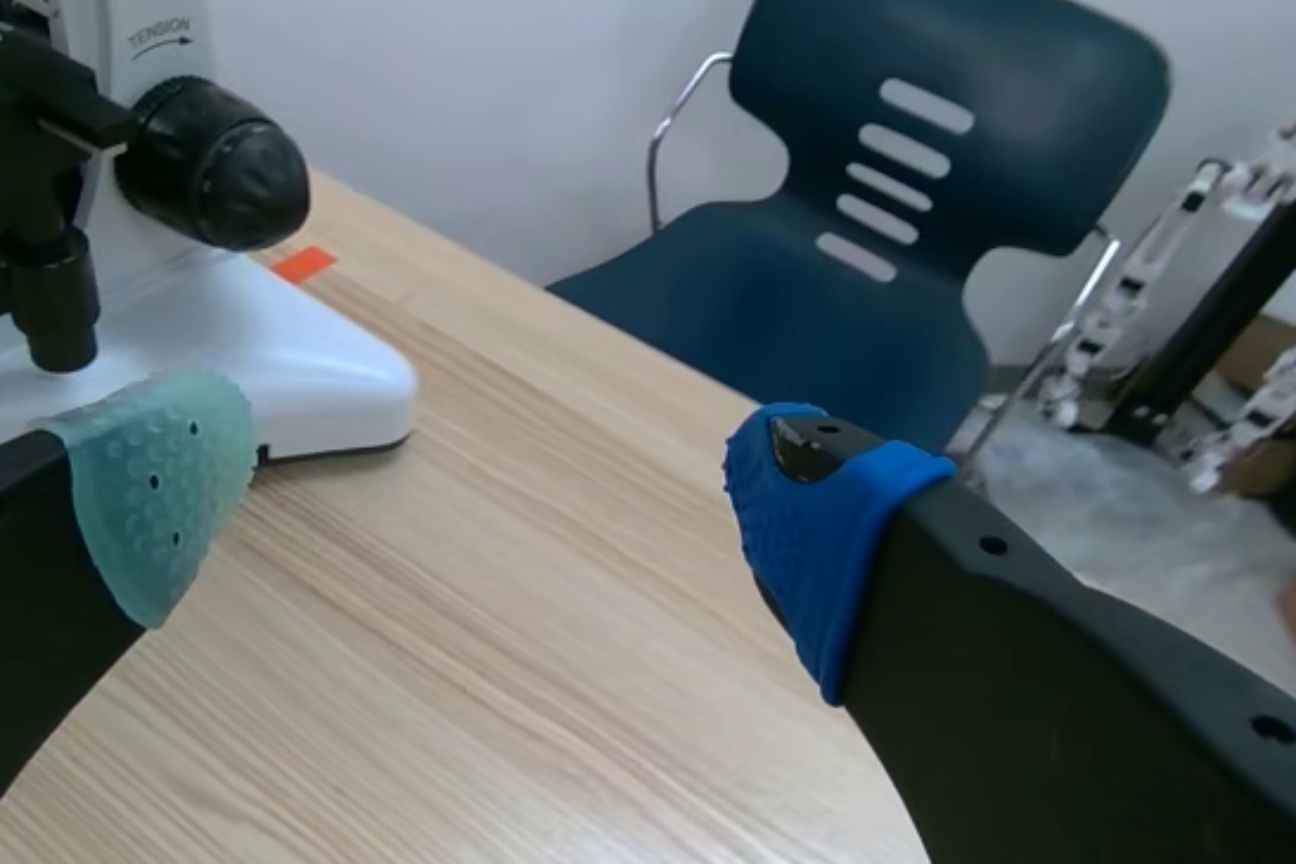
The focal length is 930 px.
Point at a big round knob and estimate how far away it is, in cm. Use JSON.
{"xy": [207, 169], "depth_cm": 31.1}
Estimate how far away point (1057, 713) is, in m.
0.077
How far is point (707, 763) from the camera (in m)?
0.337
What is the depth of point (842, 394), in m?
1.038
